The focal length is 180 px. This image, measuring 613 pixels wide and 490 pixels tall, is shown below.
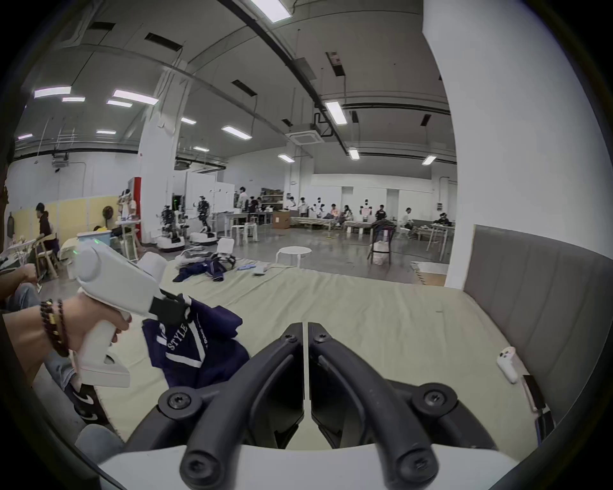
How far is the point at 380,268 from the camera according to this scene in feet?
9.32

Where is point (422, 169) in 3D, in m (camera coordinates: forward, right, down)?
(6.241, 4.930, -3.209)

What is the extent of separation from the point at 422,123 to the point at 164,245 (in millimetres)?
9218

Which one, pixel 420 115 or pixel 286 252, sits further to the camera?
pixel 420 115

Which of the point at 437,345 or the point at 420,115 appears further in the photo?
the point at 420,115

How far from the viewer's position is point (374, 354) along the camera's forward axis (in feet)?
1.37

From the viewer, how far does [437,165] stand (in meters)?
5.92

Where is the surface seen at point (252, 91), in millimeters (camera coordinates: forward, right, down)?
(4640, -1884, -5395)

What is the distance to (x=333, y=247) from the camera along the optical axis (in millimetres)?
4404

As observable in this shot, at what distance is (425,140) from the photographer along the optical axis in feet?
20.37

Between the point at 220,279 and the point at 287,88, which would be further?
the point at 287,88

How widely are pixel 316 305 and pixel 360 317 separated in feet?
0.58

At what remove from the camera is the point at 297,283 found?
2.969ft

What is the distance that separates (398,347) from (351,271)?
2258mm

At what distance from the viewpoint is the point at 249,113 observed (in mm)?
4811

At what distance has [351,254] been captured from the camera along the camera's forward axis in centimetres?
378.6

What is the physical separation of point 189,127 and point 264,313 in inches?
339.72

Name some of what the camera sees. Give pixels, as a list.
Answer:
- shirt (196, 351)
- grey headboard (530, 315)
